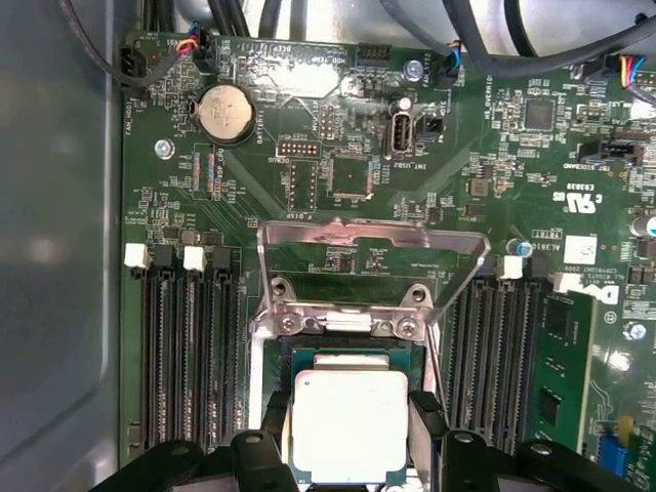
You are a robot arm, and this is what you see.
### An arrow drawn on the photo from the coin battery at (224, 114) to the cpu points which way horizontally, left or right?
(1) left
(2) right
(2)

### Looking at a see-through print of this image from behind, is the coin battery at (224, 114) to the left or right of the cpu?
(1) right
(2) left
(1)

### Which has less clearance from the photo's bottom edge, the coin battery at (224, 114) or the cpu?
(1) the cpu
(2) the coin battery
(1)

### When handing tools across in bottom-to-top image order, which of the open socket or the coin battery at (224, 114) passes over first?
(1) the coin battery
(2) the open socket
(2)

